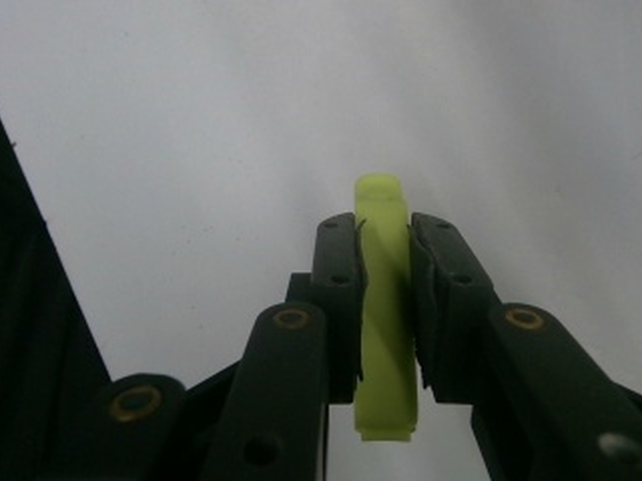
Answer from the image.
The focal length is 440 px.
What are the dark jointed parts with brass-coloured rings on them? My gripper's fingers and linkages
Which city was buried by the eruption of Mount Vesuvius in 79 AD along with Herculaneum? Pompeii was buried along with Herculaneum in that eruption.
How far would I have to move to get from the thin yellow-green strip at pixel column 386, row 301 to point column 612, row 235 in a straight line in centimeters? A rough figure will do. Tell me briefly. Somewhere around 11 centimetres.
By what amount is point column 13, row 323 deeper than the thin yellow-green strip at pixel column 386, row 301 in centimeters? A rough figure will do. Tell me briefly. Around 16 centimetres deeper.
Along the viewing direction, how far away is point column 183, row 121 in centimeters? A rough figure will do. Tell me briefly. 18 centimetres, roughly.
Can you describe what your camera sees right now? My dark gripper is holding a long, narrow yellow-green object above a plain pale grey surface, with a black area along the left edge.
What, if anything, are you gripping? I'm gripping a long, narrow yellow-green object.
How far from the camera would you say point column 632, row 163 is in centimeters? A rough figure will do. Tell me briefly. 15 centimetres.
